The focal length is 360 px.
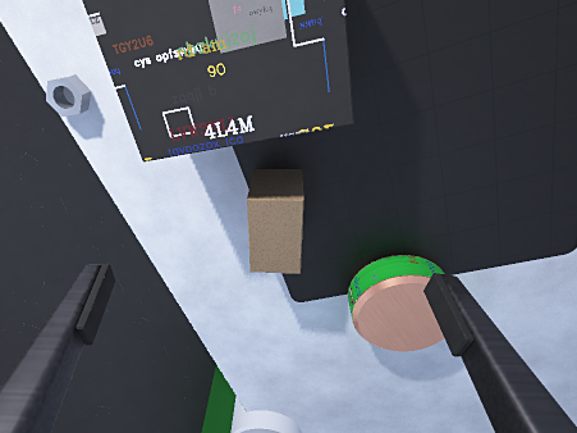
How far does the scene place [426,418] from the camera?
1.420 feet

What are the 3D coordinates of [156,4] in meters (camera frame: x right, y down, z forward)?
(-0.062, -0.100, 0.161)

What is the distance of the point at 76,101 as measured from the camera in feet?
0.783

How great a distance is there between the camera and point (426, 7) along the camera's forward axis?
227 millimetres

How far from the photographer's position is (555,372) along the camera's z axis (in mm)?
387

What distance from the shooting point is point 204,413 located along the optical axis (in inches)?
39.28

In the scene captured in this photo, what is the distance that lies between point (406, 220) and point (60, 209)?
671 millimetres

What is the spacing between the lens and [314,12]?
0.164m

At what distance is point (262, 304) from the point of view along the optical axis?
1.152 feet

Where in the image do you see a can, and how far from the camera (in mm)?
(394,304), 300 mm

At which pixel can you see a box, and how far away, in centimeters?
(223, 27), 16.6 centimeters

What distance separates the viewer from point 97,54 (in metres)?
0.236

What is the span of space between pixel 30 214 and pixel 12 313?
0.592 ft

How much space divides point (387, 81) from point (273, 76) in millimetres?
103

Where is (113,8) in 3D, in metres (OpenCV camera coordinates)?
(-0.084, -0.100, 0.161)

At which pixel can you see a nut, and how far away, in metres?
(60, 99), 0.245 metres
